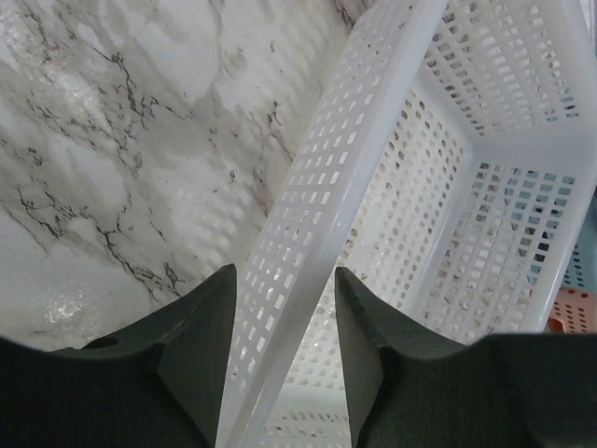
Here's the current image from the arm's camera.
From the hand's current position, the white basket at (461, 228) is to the right.
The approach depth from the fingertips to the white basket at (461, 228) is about 15.2 cm.
